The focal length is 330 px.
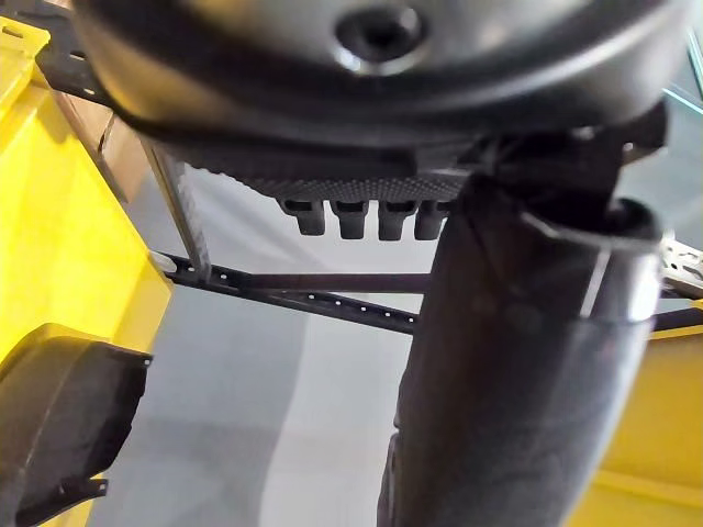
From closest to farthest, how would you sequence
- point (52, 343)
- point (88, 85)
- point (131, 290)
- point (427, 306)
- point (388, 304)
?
1. point (427, 306)
2. point (88, 85)
3. point (52, 343)
4. point (131, 290)
5. point (388, 304)

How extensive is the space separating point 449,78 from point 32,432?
320 mm

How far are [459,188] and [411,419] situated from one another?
4.7 centimetres

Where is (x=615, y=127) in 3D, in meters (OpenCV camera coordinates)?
(0.038, -0.023, 0.050)

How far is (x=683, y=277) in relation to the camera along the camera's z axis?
1.298ft

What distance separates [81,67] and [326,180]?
20.9 cm

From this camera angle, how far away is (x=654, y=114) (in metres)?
0.051

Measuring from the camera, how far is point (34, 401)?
223 millimetres

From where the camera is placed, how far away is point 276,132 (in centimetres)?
4.8

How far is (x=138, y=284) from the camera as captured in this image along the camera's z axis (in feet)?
1.398

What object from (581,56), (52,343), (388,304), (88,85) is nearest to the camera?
(581,56)

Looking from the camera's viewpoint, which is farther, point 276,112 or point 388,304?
point 388,304

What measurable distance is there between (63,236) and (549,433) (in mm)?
329

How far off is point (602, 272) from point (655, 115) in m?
0.029

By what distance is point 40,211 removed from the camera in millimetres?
214

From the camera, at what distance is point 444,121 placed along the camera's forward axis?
0.047 meters

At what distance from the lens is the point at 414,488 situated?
0.066 metres

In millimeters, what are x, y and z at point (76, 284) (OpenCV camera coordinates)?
(-254, 3, 285)

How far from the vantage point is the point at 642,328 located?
45 millimetres

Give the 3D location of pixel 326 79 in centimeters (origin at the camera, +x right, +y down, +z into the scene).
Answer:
(-0.5, -2.7, 4.4)

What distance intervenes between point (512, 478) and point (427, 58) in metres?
0.065

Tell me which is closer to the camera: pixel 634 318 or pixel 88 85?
pixel 634 318
